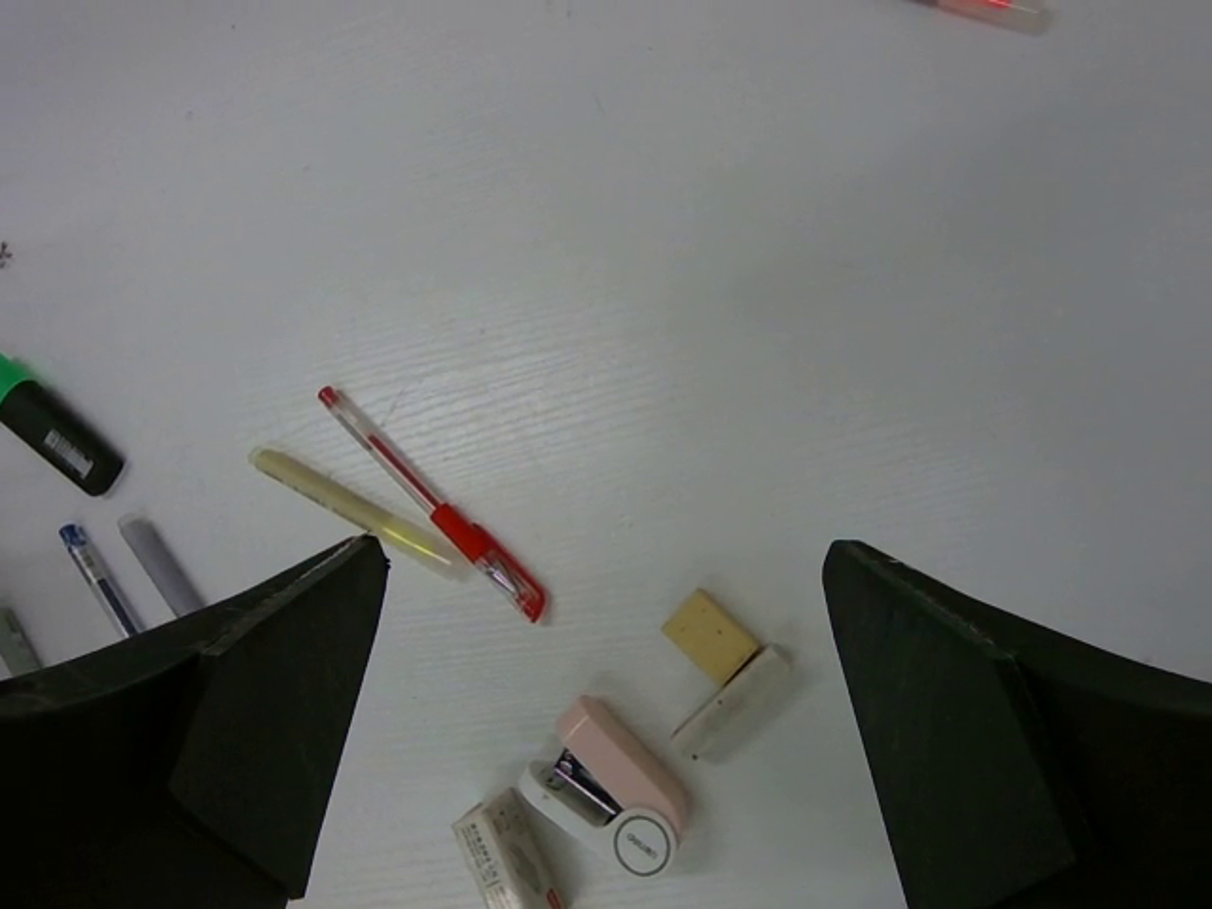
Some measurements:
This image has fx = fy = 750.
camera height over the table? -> 303mm.
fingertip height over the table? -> 158mm.
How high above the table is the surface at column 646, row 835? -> 25mm.
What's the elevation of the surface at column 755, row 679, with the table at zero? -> 17mm.
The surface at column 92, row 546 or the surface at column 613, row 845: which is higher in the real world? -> The surface at column 613, row 845.
